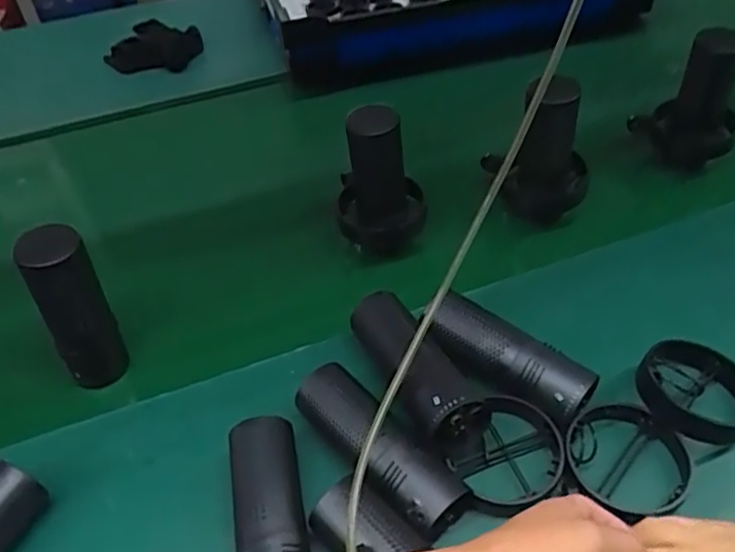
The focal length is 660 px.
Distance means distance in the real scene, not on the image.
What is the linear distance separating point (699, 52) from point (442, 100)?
39.4cm

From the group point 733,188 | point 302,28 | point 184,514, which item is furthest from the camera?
point 302,28

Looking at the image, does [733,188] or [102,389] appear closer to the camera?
[102,389]

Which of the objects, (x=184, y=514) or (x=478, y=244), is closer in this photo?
(x=184, y=514)

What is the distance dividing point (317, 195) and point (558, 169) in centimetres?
28.9

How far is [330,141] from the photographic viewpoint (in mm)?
1176

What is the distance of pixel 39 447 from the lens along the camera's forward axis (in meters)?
0.590

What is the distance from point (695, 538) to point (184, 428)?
41.0cm

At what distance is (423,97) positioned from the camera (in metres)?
1.064

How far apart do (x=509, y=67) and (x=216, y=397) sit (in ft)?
2.375

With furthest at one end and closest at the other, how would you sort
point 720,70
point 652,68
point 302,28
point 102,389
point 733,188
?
point 652,68 > point 302,28 > point 733,188 > point 720,70 > point 102,389

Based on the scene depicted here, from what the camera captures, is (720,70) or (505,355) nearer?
(505,355)

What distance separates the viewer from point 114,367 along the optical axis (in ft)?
2.118

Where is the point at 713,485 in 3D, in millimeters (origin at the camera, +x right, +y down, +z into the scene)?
(290, 175, 552)

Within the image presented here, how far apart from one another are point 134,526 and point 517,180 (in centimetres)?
53.6

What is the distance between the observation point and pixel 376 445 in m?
0.521

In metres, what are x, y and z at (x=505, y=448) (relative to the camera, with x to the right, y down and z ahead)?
(0.119, 0.149, 0.569)

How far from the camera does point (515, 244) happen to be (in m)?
0.787

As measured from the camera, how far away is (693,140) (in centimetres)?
80.4

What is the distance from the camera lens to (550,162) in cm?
75.3

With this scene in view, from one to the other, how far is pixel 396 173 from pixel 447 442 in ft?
0.935

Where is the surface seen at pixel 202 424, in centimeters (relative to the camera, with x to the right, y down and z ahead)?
(-14.9, 13.4, 59.6)

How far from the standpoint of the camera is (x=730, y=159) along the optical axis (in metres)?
0.916
